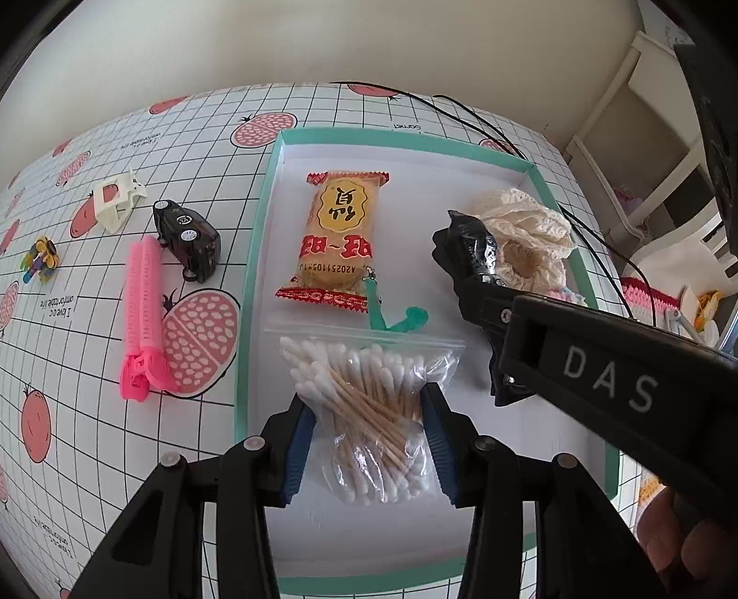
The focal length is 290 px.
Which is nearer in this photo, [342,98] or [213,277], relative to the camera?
[213,277]

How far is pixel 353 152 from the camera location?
0.213 meters

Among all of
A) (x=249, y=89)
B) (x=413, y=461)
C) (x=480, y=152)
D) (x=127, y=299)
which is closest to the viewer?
(x=413, y=461)

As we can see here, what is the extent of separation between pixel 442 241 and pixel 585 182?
0.401 m

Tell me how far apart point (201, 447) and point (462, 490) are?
137mm

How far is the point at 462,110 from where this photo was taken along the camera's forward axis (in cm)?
30.1

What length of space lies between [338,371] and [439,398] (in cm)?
4.1

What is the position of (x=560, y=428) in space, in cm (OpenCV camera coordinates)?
(13.3, 8.6, 15.0)

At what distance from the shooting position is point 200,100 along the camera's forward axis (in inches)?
10.22

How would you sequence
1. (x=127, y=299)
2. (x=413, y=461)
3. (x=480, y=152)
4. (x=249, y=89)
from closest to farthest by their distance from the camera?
(x=413, y=461)
(x=127, y=299)
(x=480, y=152)
(x=249, y=89)

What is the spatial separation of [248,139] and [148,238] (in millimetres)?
142

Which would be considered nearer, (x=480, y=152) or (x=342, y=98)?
(x=480, y=152)

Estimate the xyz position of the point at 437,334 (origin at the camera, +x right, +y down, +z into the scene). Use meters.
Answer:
(0.041, 0.021, 0.165)

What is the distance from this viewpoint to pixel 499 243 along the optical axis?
0.168 meters

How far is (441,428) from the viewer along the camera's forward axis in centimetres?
8.6

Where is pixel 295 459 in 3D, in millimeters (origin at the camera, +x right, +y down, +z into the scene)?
(-23, 49, 77)

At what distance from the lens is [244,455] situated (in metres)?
0.067

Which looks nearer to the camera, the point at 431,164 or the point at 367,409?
the point at 367,409

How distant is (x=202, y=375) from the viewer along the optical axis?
0.458 ft

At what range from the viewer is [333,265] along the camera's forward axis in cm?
14.6

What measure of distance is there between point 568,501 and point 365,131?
0.811ft

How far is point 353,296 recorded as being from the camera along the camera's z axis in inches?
5.97

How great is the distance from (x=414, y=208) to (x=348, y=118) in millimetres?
143
